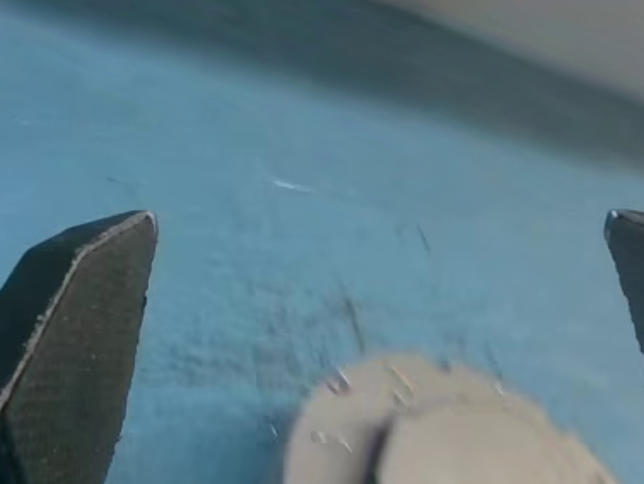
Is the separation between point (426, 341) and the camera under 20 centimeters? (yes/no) No
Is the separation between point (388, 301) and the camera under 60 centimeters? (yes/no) Yes
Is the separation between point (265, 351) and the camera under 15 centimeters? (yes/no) No
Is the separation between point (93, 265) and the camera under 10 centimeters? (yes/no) Yes
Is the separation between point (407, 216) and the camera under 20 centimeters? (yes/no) No
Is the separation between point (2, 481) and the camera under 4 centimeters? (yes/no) No
